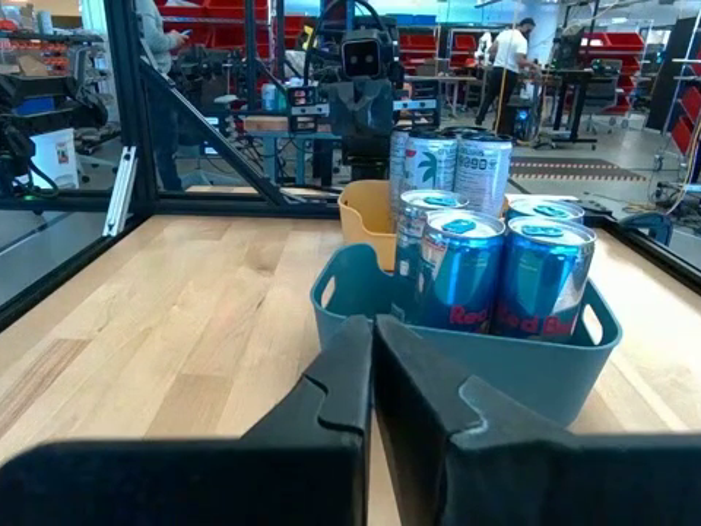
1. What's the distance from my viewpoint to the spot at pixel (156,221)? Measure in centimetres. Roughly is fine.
It's 73 cm away.
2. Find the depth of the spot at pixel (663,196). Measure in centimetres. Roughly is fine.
That's 402 cm.
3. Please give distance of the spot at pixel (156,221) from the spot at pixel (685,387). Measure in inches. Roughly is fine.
About 27 in apart.
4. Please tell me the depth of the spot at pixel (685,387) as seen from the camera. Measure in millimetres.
The camera is 390 mm from the spot at pixel (685,387).
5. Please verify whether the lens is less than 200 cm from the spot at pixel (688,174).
no
